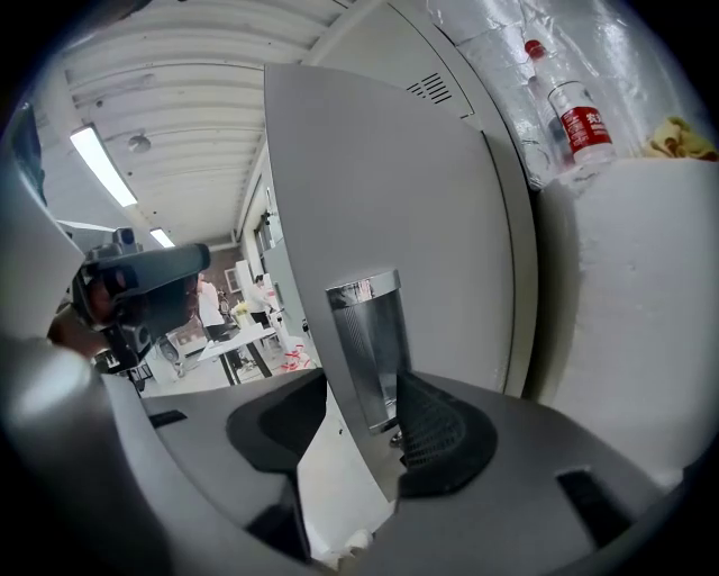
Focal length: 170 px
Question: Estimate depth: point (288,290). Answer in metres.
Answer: It's 0.660 metres away.

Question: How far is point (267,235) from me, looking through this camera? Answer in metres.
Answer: Estimated at 3.234 metres.

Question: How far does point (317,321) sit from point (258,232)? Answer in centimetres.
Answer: I get 464.1 centimetres.

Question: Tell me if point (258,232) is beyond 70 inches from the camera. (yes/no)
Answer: Yes

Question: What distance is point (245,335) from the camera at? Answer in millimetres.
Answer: Looks like 1634 millimetres.

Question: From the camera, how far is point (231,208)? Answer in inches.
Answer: Estimated at 113.8 inches.

